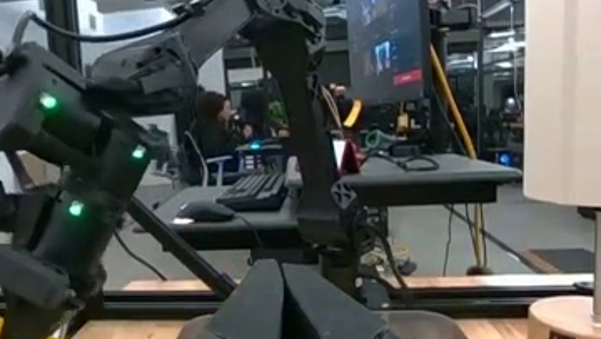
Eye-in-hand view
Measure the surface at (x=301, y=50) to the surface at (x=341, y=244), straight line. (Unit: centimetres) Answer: around 26.0 centimetres
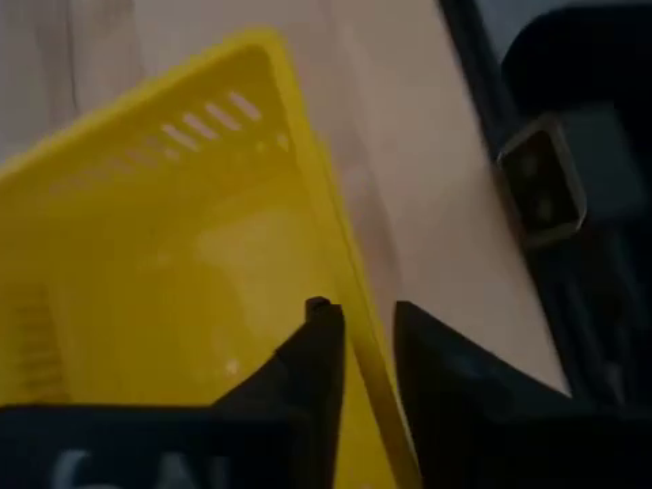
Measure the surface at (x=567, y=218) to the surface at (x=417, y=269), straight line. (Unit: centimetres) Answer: around 6.6 centimetres
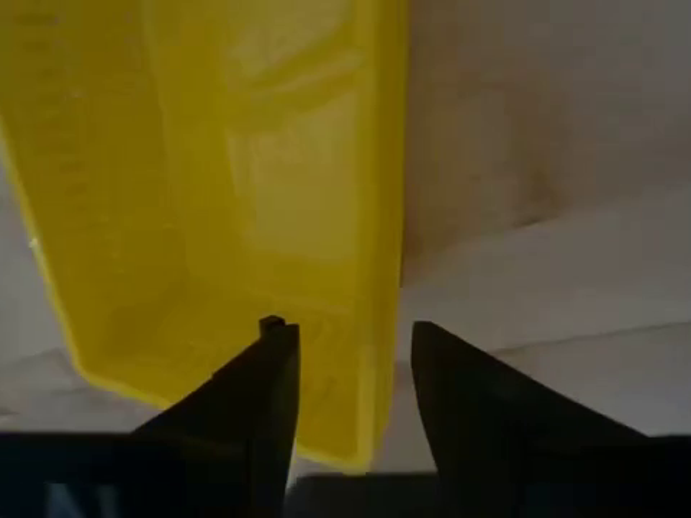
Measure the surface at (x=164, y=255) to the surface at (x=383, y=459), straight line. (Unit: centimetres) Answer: around 14.4 centimetres
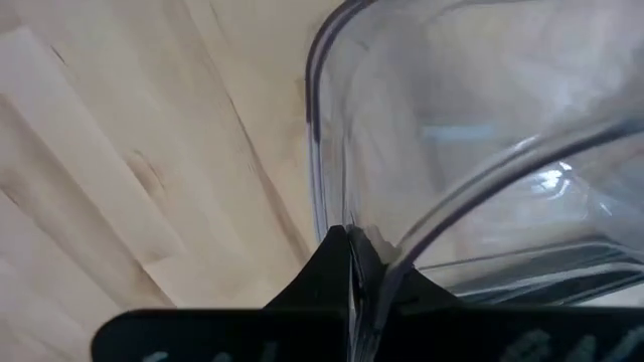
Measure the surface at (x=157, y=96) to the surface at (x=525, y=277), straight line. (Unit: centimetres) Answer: around 36.7 centimetres
